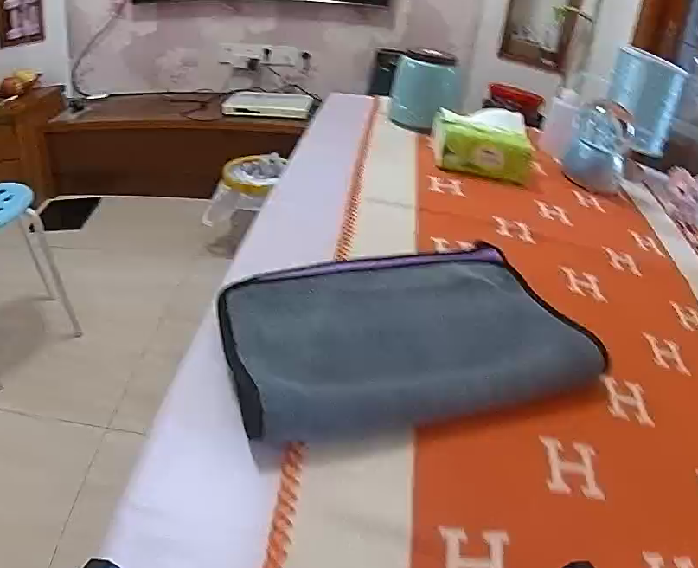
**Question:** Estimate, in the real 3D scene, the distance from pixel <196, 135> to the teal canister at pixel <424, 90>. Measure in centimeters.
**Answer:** 144.6

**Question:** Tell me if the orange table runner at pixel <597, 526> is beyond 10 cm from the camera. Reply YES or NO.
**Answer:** YES

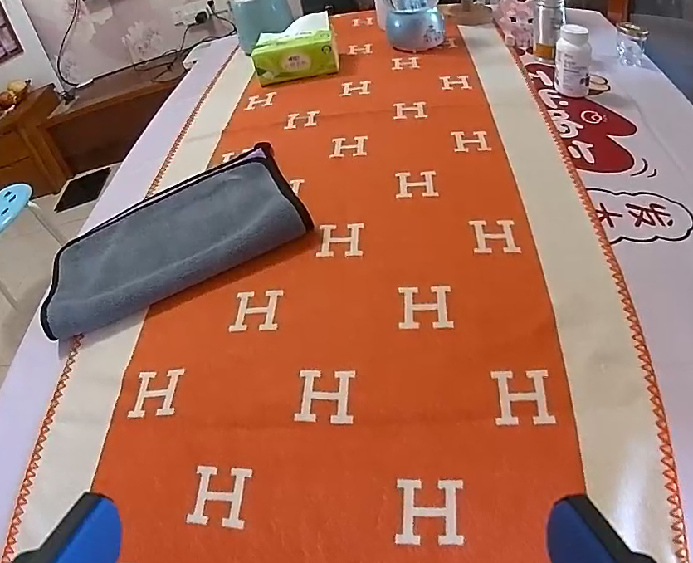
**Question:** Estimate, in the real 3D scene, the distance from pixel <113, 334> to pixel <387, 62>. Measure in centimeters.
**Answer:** 61.4

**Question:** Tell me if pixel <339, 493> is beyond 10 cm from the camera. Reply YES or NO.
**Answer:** YES

